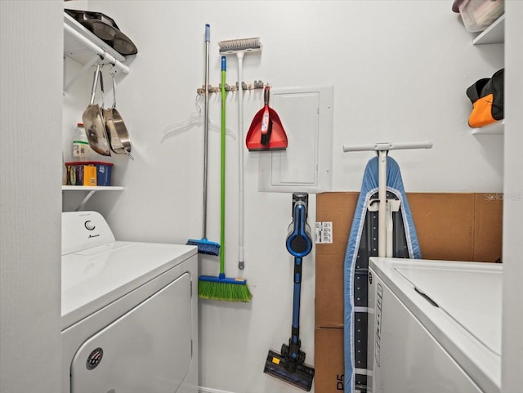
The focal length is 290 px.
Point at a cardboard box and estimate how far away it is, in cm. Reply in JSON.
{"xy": [435, 239], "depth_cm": 148.5}
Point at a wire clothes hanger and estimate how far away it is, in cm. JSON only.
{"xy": [193, 123], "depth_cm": 176.7}
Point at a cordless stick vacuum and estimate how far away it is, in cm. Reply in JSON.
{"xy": [292, 350], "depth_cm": 158.6}
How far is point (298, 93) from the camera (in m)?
1.519
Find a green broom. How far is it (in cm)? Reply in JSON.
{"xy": [222, 282], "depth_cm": 167.8}
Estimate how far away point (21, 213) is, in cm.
61.3
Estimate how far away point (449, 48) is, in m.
1.533
